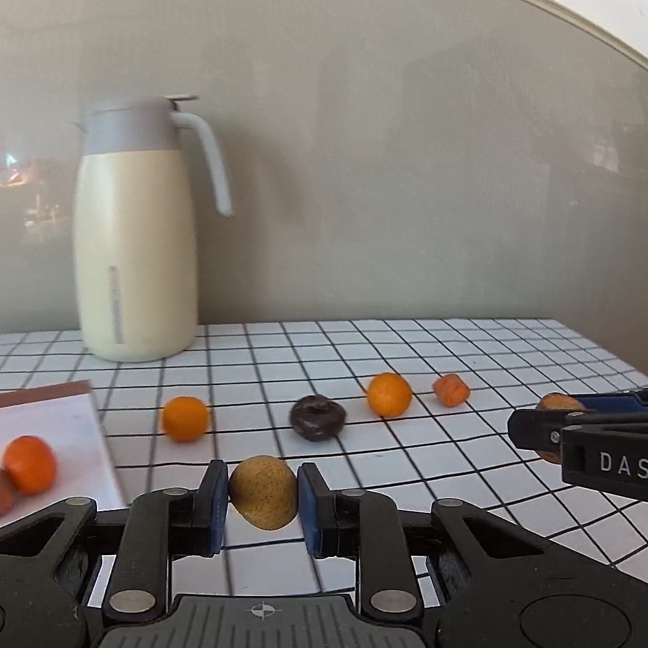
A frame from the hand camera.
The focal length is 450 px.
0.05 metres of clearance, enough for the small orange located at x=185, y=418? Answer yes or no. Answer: Yes.
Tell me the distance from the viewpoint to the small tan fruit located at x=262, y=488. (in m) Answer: 0.138 metres.
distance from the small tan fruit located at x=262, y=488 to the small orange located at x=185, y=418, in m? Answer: 0.196 metres.
